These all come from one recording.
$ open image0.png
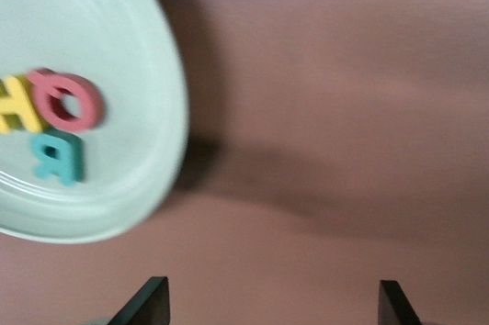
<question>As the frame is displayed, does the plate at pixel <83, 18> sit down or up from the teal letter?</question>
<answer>up</answer>
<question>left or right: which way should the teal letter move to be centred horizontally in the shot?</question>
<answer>right</answer>
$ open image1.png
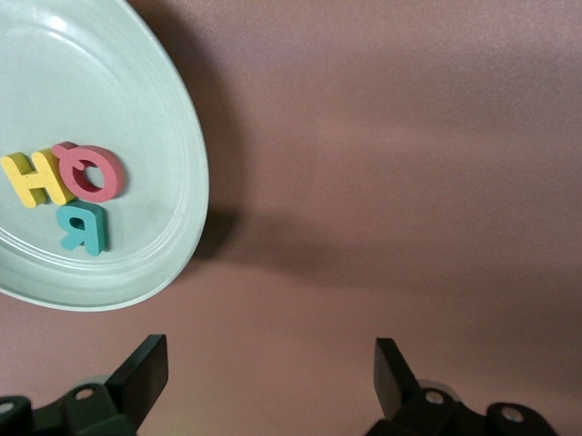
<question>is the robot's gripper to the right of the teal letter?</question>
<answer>yep</answer>
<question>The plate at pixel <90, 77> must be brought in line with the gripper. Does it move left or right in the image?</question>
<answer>right</answer>
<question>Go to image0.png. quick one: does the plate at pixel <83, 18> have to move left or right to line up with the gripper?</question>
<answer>right</answer>
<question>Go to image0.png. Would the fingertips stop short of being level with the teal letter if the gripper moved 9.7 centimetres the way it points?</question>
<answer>nope</answer>
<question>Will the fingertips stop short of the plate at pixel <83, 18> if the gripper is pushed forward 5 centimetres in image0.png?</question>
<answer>nope</answer>
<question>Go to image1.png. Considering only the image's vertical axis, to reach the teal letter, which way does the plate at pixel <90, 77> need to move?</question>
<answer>down</answer>
